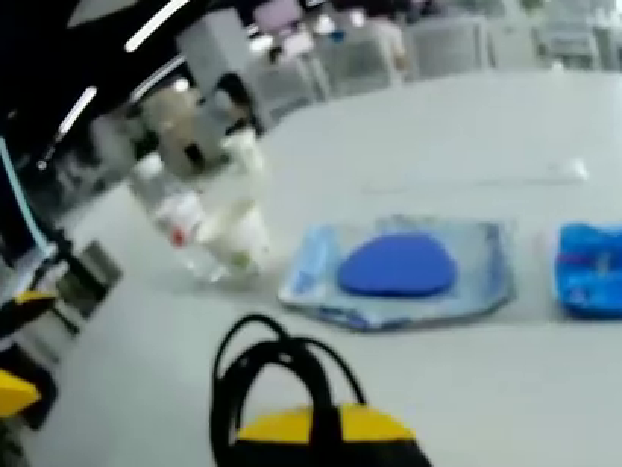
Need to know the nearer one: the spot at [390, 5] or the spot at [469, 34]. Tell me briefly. Should be the spot at [469, 34].
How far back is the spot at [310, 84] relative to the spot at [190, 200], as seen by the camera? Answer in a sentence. That's about 2.30 m.
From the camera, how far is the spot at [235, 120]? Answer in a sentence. It's 2.87 m away.
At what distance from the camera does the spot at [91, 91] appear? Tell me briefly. 4.35 m, roughly.
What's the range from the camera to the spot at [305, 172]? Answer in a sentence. I'd estimate 0.57 m.
